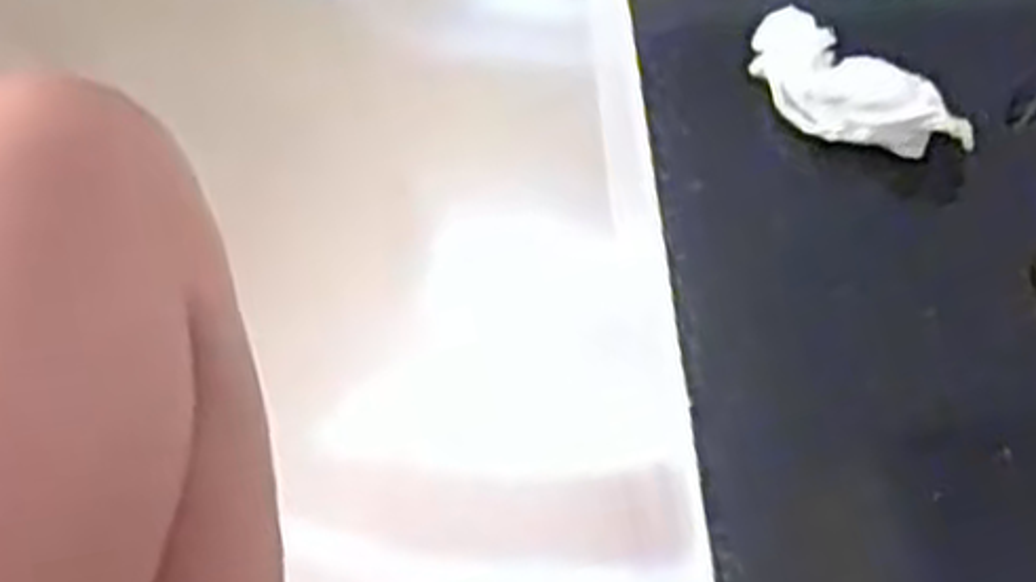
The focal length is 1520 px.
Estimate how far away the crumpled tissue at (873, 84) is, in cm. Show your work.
Endpoints: (754, 29), (972, 150)
True span ≈ 8.3 cm
Span in pixels = √((972 - 754)² + (150 - 29)²) = 249 px
Depth = focal length · true span / span in pixels = 1520 · 8.3 / 249 = 50.7 cm
